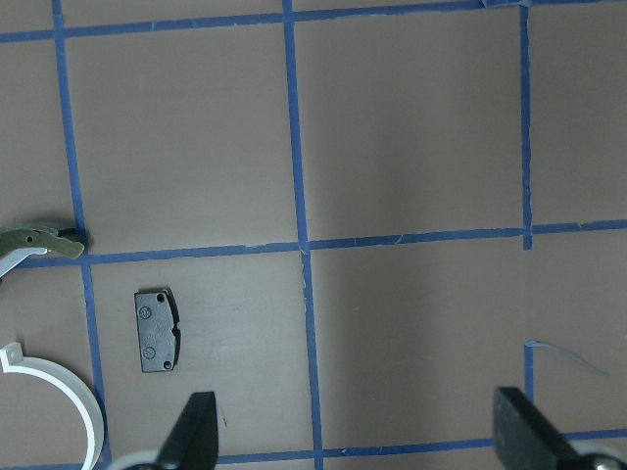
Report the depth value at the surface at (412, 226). Approx. 49 cm.
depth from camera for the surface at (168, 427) Approx. 51 cm.
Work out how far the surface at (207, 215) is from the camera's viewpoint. Approx. 49 cm.
